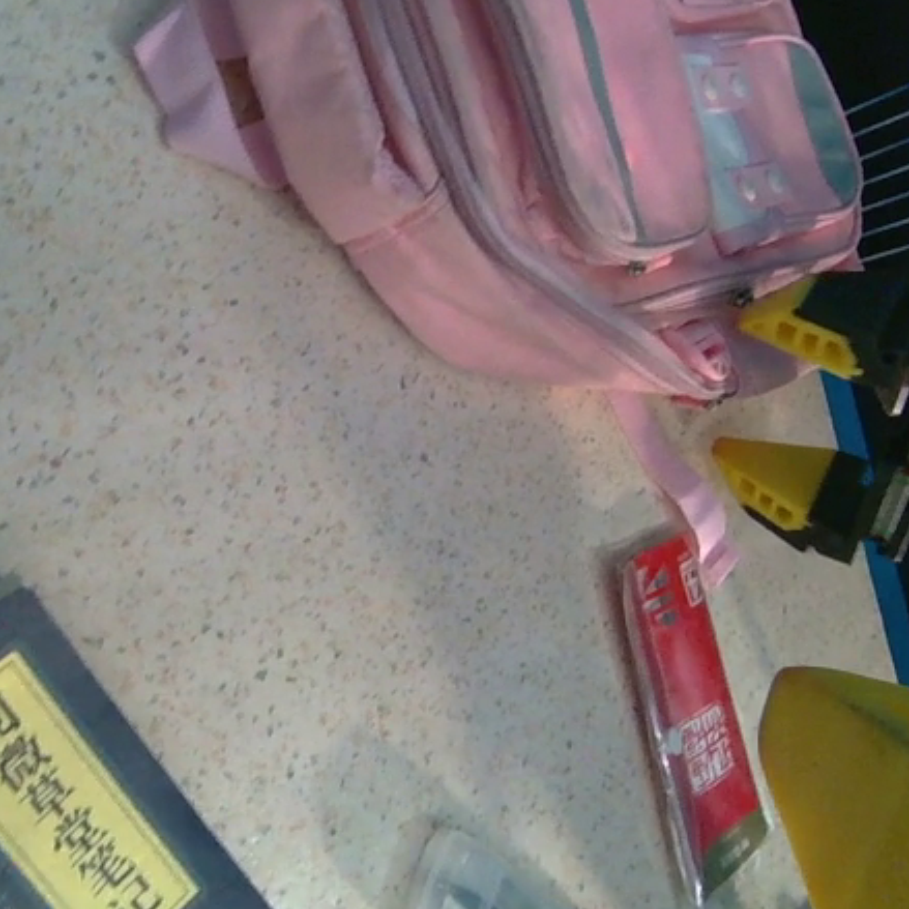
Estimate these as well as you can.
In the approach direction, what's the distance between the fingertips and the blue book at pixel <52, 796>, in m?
0.074 m

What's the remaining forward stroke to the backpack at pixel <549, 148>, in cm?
26.3 cm

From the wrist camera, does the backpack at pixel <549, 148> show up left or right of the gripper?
right

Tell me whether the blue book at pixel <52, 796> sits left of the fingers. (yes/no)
yes

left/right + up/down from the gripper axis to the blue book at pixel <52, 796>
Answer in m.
0.080 m to the left / 0.114 m down

